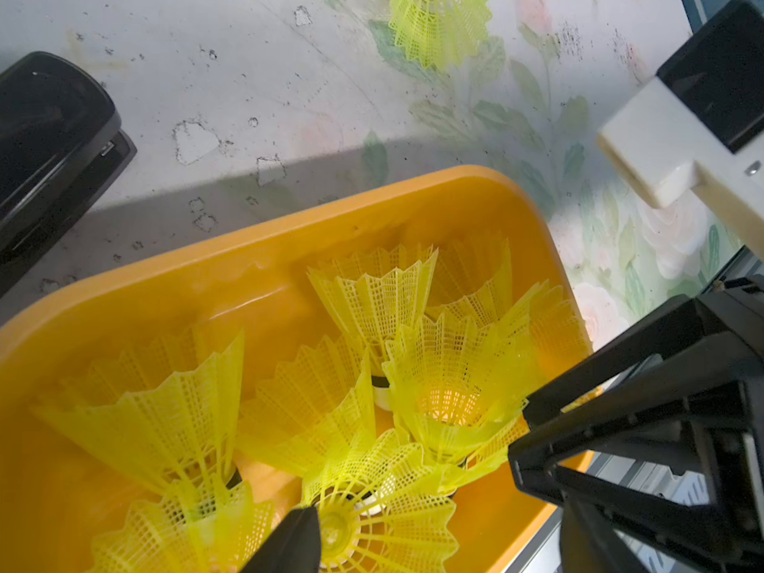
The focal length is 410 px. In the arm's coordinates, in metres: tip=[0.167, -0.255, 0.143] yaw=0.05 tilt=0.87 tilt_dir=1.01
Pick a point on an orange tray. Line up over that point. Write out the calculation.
Orange tray: pixel (18, 496)
Where the gripper would land: (318, 450)
Offset right in the picture ≈ -0.089 m
Offset up in the picture ≈ -0.005 m
Picture right, in the arm's axes = (cos(yaw), sin(yaw)) = (cos(0.05), sin(0.05)) = (0.999, 0.050)
Picture up, in the arm's axes = (-sin(yaw), cos(yaw)) = (-0.050, 0.999)
Move = offset right · picture right + offset up · picture up = -0.089 · (0.999, 0.050) + (-0.005) · (-0.050, 0.999) = (-0.089, -0.009) m
Target = tip + move = (0.167, -0.255) + (-0.089, -0.009) = (0.078, -0.264) m
Length of the move = √((-0.089)² + (-0.009)²) = 0.089 m
Lined up before the move (within 0.02 m)? 0.089 ≥ 0.02, so no
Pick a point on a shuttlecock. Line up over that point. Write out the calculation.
Shuttlecock: pixel (442, 14)
Where the gripper would land: (318, 450)
Offset right in the picture ≈ 0.087 m
Offset up in the picture ≈ 0.265 m
Picture right, in the arm's axes = (cos(yaw), sin(yaw)) = (cos(0.05), sin(0.05)) = (0.999, 0.050)
Picture up, in the arm's axes = (-sin(yaw), cos(yaw)) = (-0.050, 0.999)
Move = offset right · picture right + offset up · picture up = 0.087 · (0.999, 0.050) + 0.265 · (-0.050, 0.999) = (0.074, 0.269) m
Target = tip + move = (0.167, -0.255) + (0.074, 0.269) = (0.241, 0.014) m
Length of the move = √(0.074² + 0.269²) = 0.279 m
Lined up before the move (within 0.02 m)? 0.279 ≥ 0.02, so no
